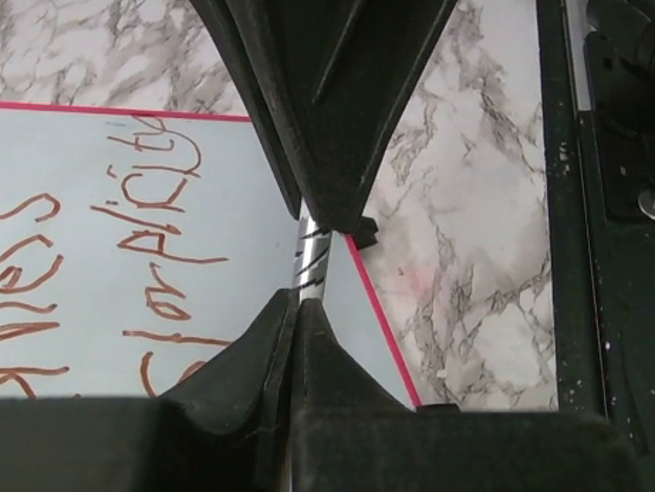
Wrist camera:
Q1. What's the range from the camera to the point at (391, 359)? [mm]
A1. 355

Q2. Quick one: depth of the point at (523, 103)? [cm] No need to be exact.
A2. 48

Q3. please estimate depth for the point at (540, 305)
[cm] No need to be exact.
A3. 39

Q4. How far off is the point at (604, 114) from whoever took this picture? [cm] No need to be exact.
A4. 45

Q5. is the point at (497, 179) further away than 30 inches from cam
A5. No

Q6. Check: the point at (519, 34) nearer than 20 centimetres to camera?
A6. No

